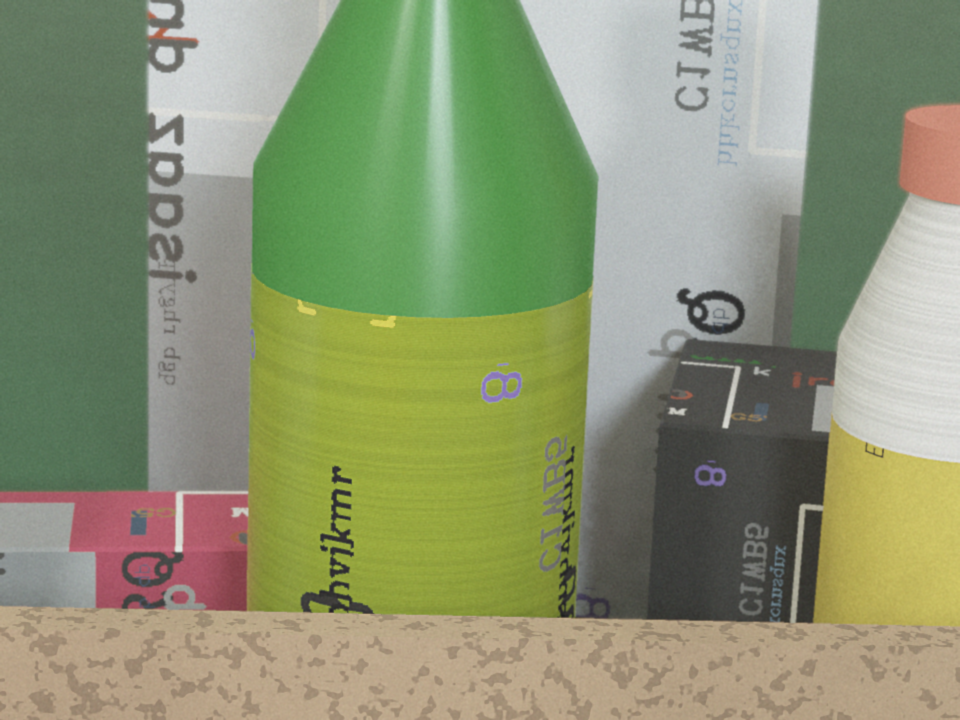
<question>I want to know how far the spot at pixel (873, 661) is from the spot at pixel (29, 217). Report lengths in m. Leave out the unit.</question>
<answer>0.613</answer>
<question>I want to know how far the spot at pixel (489, 599) is from the spot at pixel (792, 646). Report lengths in m. Leave out the unit.</question>
<answer>0.070</answer>
<question>I want to know how far the spot at pixel (479, 541) is from the spot at pixel (881, 336). Report lengths in m. Leave out the unit.</question>
<answer>0.085</answer>
<question>What depth does the camera see the spot at pixel (479, 541) at (m)? Leave out the unit.</question>
<answer>0.447</answer>
